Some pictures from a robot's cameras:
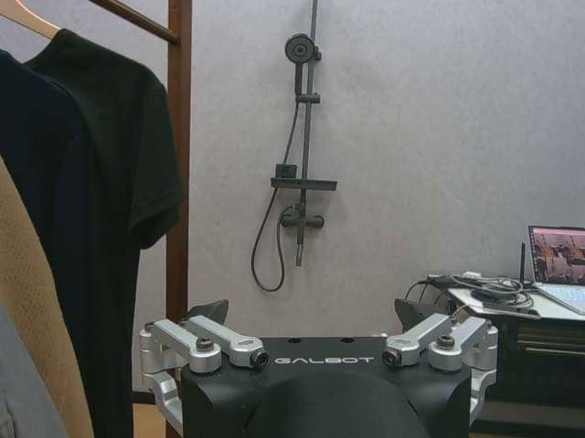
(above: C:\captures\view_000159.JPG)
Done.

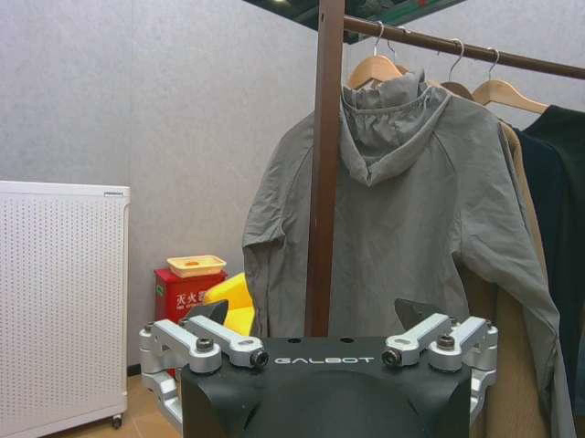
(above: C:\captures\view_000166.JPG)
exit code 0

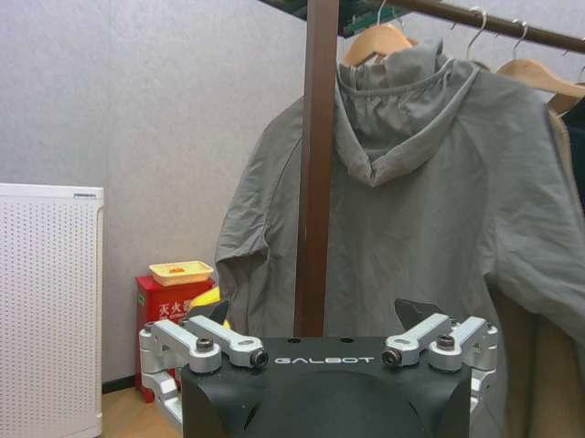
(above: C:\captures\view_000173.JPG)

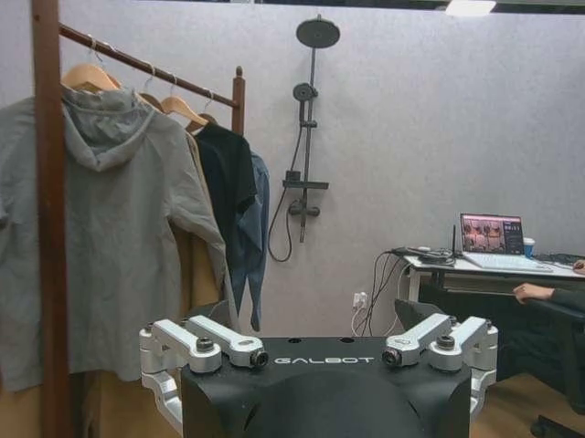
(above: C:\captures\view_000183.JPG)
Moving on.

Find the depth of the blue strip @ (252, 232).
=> 1.3m
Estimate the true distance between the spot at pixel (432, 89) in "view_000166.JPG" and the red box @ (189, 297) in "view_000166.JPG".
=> 1.6m
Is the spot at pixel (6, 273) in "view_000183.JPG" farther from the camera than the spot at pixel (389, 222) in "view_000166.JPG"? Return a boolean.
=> True
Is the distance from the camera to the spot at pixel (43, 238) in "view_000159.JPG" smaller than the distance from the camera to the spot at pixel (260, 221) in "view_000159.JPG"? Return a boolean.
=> True
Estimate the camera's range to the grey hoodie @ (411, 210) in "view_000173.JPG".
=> 0.5m
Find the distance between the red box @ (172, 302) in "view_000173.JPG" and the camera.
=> 1.7m
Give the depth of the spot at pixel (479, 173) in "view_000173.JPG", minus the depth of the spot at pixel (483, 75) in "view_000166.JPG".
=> -1.4m
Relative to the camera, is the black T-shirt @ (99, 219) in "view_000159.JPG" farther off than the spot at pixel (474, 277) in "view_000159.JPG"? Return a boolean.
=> False
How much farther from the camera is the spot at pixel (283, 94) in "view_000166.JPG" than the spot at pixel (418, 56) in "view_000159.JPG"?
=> 0.8m
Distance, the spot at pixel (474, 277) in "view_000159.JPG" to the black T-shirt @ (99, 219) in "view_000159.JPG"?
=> 1.4m
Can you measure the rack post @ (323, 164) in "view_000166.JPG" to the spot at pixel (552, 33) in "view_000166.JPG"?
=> 1.7m
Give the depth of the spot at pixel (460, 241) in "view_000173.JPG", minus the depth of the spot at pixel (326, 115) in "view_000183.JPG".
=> -1.8m
